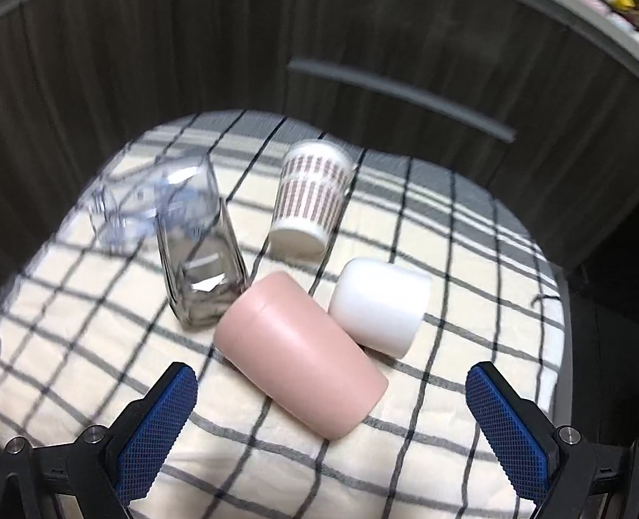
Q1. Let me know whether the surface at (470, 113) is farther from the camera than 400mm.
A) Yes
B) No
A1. A) Yes

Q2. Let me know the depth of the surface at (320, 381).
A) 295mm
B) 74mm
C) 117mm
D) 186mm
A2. D) 186mm

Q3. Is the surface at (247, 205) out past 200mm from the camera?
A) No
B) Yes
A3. B) Yes

